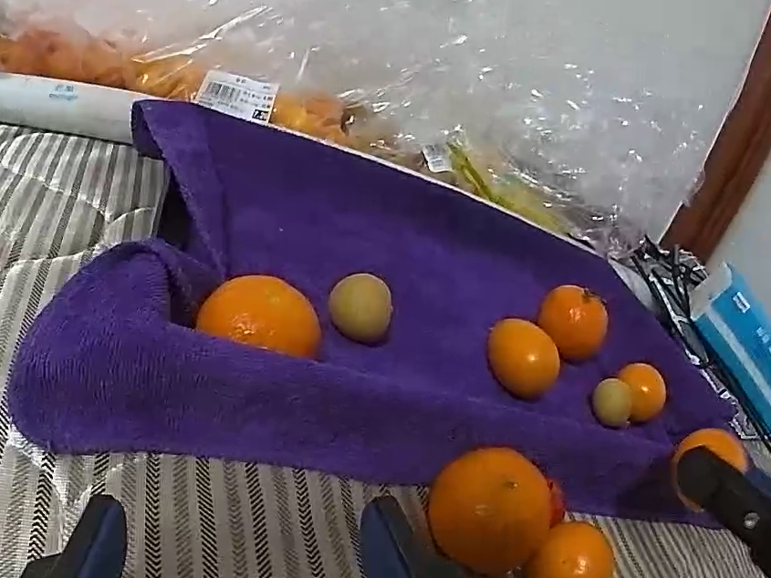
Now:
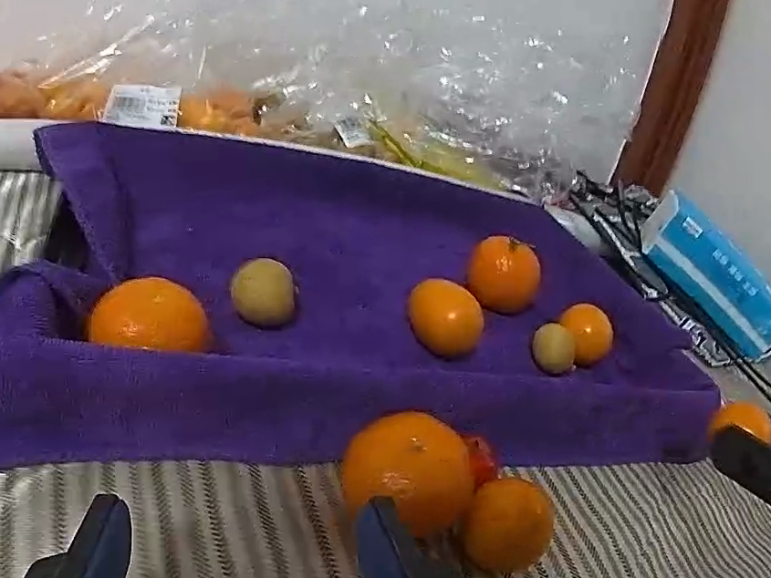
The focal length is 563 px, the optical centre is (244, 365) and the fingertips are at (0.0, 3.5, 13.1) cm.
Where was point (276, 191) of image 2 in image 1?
[367, 206]
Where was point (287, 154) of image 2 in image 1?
[382, 171]
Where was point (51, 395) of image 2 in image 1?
[160, 381]
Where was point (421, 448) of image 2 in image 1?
[512, 485]
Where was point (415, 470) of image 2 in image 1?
[504, 505]
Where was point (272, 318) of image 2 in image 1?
[367, 334]
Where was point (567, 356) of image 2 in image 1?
[624, 412]
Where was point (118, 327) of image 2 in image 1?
[233, 322]
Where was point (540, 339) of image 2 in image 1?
[601, 391]
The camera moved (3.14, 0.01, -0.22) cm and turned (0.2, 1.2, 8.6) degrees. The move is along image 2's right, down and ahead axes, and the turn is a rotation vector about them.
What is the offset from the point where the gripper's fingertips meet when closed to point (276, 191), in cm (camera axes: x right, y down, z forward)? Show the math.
Match in image 1: (367, 206)
Lens distortion: small
Without the rotation = (367, 206) rotated by (-0.2, -1.2, -8.6) degrees = (330, 193)
Shift in x = 330 − 276 = 54 px
Pixels from centre = 330 − 244 = 86 px
Depth = (focal length × move right − pixels from centre × move ahead) / shift = (563 × 3.14 − 86 × (-0.22)) / 54 = (1767.82 − (-18.92)) / 54 = 1786.74 / 54 = 33.1 cm
Right of the camera ≈ 1.9 cm
Down from the camera ≈ -10.6 cm
Offset = (right, down, depth) − fingertips = (1.9, -10.6, 33.1) − (0.0, 3.5, 13.1) = (1.9, -14.1, 20.0) cm
If I closed now, would that point be between the fingertips? no
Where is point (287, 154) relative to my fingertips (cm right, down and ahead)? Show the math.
Match in image 1: (382, 171)
Lens distortion: too large to triangulate
Depth by eye ≈ 32.5 cm
Right of the camera ≈ 2.7 cm
Down from the camera ≈ -12.9 cm
Offset = (right, down, depth) − fingertips = (2.7, -12.9, 32.5) − (0.0, 3.5, 13.1) = (2.7, -16.4, 19.4) cm
If I closed now, would that point be between the fingertips? no
